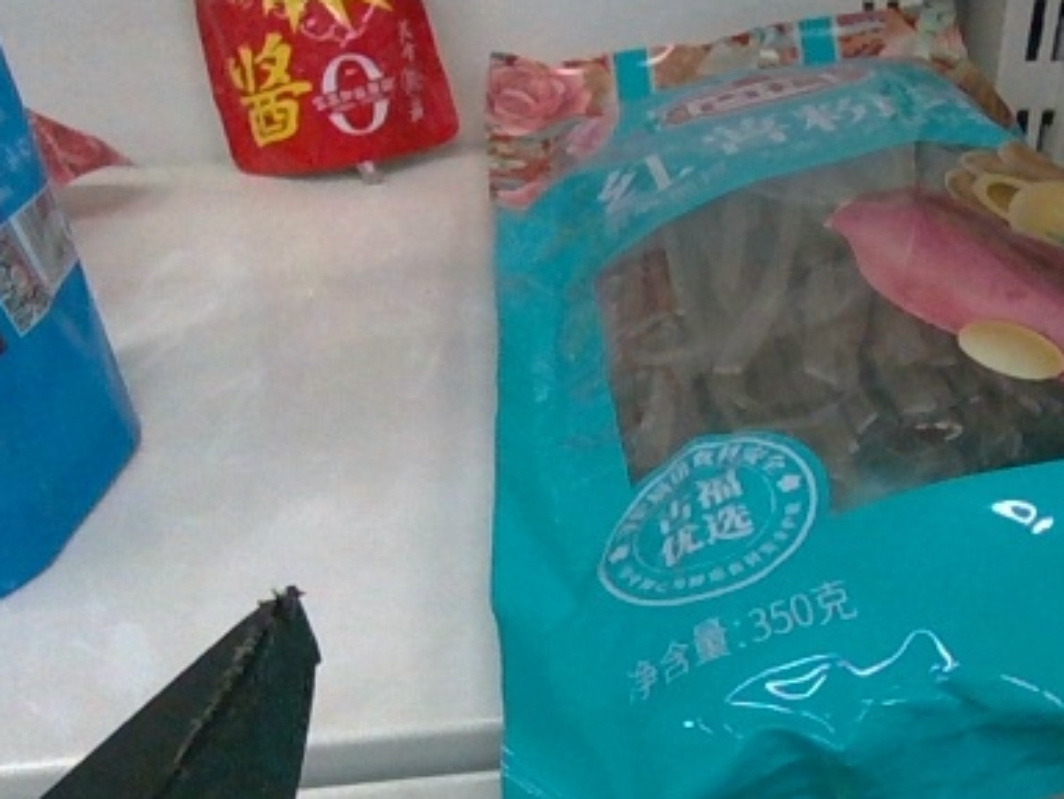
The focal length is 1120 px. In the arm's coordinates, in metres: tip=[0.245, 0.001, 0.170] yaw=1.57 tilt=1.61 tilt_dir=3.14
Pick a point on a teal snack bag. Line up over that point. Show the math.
Teal snack bag: at (943, 452)
Going straight down, the gripper lands: below the picture
Offset right in the picture ≈ 0.041 m
Offset up in the picture ≈ 0.094 m
Picture right, in the arm's axes = (cos(yaw), sin(yaw)) = (cos(1.57), sin(1.57)) = (0.001, 1.000)
Picture up, in the arm's axes = (-sin(yaw), cos(yaw)) = (-1.000, 0.001)
Move = offset right × picture right + offset up × picture up = 0.041 × (0.001, 1.000) + 0.094 × (-1.000, 0.001) = (-0.094, 0.041) m
New position = tip + move = (0.245, 0.001) + (-0.094, 0.041) = (0.151, 0.042) m
Distance to move = √((-0.094)² + 0.041²) = 0.103 m
Lined up to begin with (within 0.02 m)? 0.103 ≥ 0.02, so no
